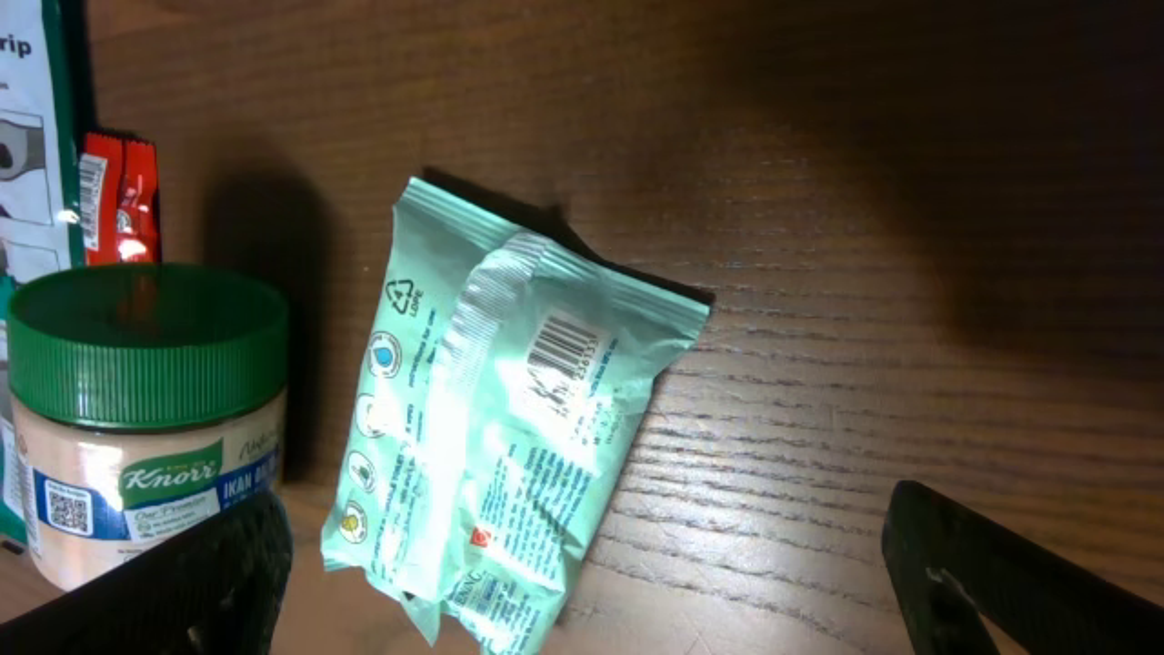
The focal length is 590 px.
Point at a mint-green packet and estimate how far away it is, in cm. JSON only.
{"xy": [522, 344], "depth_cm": 14.3}
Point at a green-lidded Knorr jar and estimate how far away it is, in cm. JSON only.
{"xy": [148, 342], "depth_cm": 14.6}
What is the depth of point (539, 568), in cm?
15.7
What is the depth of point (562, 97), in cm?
14.3
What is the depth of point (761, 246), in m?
0.13
